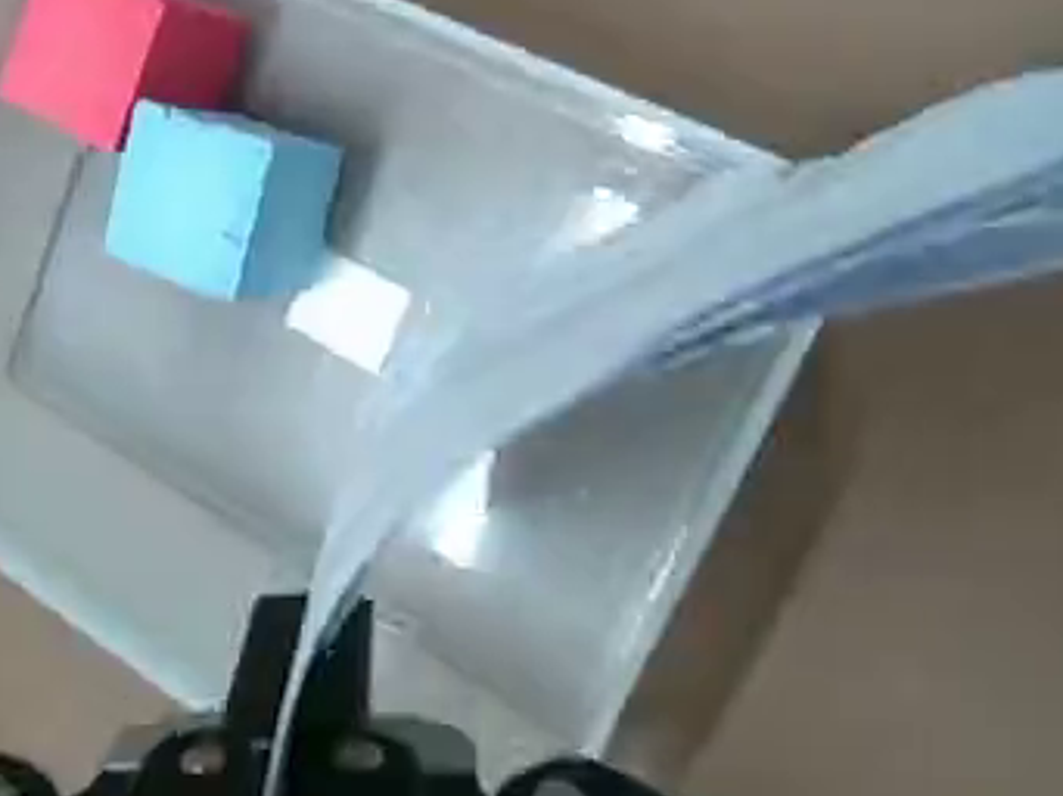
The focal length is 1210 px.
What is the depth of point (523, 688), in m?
0.458
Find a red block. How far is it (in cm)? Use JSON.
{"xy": [104, 41], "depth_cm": 44.7}
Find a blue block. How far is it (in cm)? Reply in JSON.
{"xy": [222, 197], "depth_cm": 42.9}
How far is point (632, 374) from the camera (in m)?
0.433
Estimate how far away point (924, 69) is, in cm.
38.9
